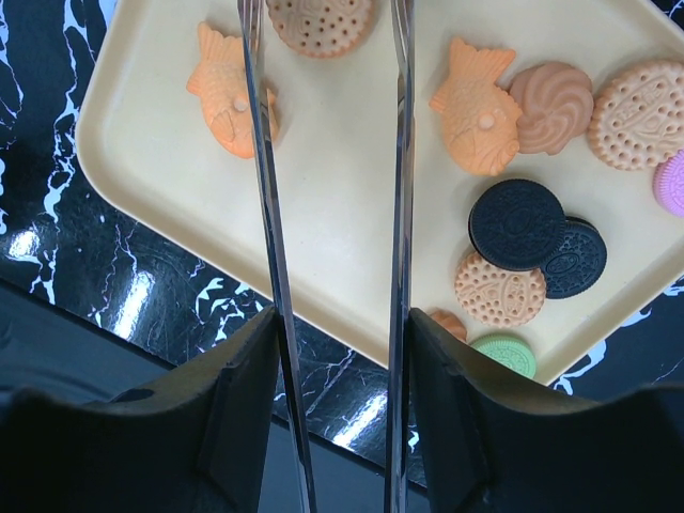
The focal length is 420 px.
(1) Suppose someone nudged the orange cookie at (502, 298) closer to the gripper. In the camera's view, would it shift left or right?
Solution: Left
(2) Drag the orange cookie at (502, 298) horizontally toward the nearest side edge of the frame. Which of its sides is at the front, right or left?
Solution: Right
